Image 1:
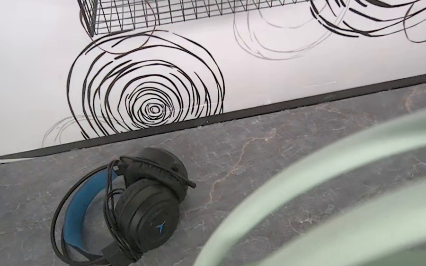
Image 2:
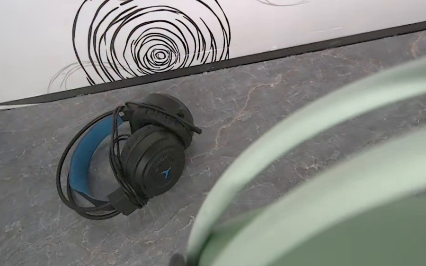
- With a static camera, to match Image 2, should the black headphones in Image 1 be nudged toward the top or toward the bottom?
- toward the top
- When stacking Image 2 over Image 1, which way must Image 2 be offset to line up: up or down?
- down
